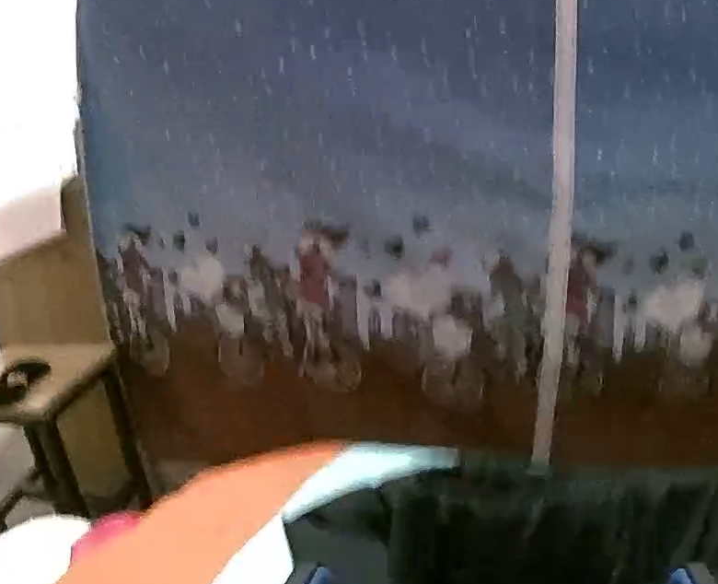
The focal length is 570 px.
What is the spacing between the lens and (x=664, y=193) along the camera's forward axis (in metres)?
0.701

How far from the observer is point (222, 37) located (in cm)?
75.6

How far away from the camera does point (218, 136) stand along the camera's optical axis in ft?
2.609

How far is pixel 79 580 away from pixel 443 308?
60.1cm

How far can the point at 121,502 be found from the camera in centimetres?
98.4

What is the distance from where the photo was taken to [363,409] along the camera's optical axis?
33.98 inches

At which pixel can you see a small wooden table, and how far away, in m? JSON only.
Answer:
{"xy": [32, 381], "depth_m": 0.844}

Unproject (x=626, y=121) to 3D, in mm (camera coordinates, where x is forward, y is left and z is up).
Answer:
(692, -343, 249)

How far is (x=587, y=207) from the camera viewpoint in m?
0.723

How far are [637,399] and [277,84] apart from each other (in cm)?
71.2

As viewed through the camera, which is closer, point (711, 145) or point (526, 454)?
point (711, 145)

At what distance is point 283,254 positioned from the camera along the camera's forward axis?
2.695 feet

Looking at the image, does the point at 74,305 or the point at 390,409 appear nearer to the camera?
the point at 390,409

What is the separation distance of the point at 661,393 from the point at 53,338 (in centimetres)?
114.4

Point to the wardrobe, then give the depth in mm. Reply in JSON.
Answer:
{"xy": [493, 124], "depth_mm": 722}

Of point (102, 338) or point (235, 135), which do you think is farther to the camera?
point (102, 338)

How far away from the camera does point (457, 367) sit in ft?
2.672

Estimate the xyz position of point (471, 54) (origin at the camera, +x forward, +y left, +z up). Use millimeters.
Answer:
(709, -131, 324)

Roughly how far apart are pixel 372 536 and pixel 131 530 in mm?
184
